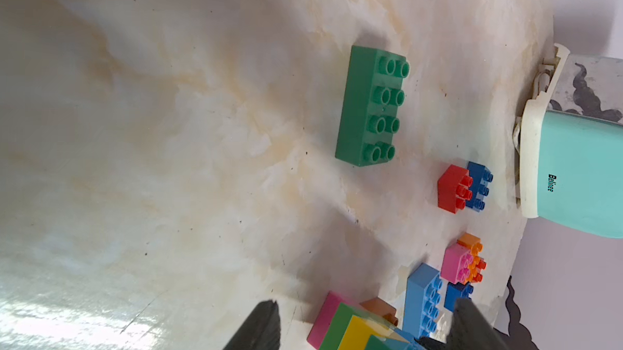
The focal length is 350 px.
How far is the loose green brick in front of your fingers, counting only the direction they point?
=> 116 mm
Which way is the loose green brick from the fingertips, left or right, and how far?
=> right: 7 mm
